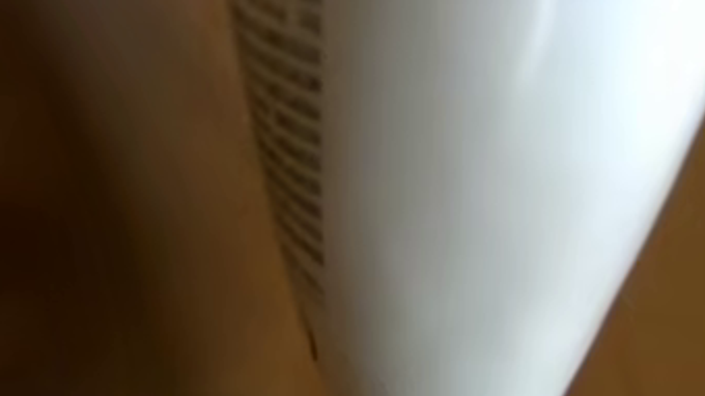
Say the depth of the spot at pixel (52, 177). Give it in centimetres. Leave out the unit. 14.4
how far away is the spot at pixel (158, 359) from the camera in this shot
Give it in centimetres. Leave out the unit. 17.0
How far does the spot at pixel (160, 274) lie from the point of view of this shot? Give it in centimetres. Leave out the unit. 16.7
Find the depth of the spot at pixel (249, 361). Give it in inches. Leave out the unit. 7.6
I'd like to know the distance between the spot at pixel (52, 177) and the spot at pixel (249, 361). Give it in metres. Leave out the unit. 0.077
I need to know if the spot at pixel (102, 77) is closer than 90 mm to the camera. no
